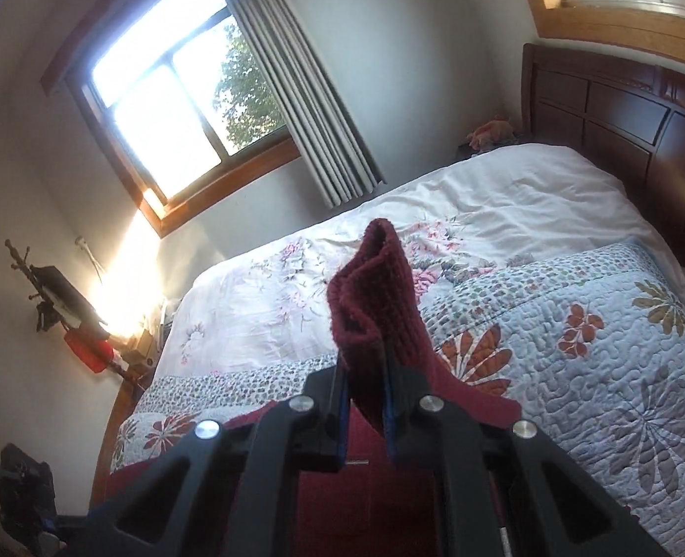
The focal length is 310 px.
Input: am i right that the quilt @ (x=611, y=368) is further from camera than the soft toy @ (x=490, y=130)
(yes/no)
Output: No.
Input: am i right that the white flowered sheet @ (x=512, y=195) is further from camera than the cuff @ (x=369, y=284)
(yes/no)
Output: Yes.
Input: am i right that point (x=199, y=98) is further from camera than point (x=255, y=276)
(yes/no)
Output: Yes.
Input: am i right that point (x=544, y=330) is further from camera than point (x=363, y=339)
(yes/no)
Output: Yes.
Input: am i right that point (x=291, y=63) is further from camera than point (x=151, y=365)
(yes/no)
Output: No.
